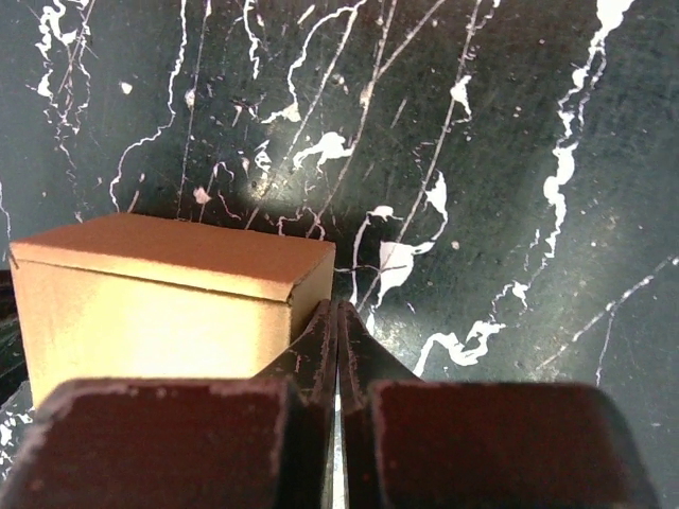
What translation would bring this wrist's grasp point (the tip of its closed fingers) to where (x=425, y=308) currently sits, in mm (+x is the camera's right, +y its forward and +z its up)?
(33, 9, 1)

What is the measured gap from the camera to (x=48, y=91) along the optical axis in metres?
0.163

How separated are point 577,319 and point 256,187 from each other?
0.417 ft

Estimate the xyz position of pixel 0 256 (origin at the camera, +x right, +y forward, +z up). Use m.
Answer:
(-0.161, 0.193, 0.001)

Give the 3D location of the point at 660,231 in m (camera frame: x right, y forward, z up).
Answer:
(0.103, 0.134, 0.009)

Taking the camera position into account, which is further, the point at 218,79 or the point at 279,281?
the point at 218,79

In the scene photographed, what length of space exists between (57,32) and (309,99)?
101 mm

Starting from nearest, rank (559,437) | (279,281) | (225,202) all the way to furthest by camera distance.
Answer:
(559,437) → (279,281) → (225,202)

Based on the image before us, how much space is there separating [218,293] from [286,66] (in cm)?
8.2

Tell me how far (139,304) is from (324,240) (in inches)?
2.65

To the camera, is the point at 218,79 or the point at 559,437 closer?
the point at 559,437

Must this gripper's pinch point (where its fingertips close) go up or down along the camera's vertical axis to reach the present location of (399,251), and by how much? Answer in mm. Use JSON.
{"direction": "up", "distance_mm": 22}

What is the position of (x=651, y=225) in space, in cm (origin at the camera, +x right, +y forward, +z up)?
(10.0, 13.4, 1.1)

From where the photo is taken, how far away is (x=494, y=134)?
135 mm

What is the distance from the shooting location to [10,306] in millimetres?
139

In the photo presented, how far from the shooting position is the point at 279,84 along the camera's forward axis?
145mm

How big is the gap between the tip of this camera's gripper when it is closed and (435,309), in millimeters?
37

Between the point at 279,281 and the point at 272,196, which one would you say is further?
the point at 272,196

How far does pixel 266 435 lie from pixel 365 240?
0.117m

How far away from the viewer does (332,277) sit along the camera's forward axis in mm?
162

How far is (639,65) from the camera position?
0.122 metres

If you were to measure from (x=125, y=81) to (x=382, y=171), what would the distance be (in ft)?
0.339

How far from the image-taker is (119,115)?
0.160 meters

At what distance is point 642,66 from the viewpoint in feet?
0.400

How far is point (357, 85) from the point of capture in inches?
5.50

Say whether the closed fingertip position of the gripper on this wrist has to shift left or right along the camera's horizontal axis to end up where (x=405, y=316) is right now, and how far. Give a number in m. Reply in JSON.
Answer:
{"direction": "right", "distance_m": 0.026}

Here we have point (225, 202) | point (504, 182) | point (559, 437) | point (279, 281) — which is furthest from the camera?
point (225, 202)
